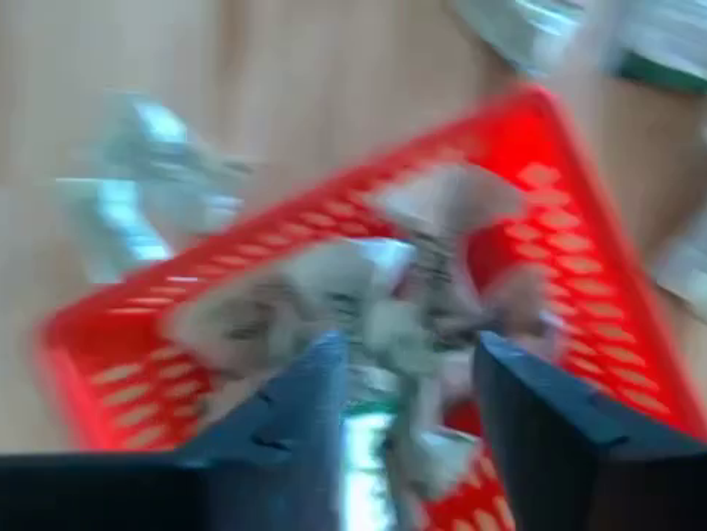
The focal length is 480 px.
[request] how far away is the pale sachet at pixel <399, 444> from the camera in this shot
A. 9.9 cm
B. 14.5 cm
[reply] B
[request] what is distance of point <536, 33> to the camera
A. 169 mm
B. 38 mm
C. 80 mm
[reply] A
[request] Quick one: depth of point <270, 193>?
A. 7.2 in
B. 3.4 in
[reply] A
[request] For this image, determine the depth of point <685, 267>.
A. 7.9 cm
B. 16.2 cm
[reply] B
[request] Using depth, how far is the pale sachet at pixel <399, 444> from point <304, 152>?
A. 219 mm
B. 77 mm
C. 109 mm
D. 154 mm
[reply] C
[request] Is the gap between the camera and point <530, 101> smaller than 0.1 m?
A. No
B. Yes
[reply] A
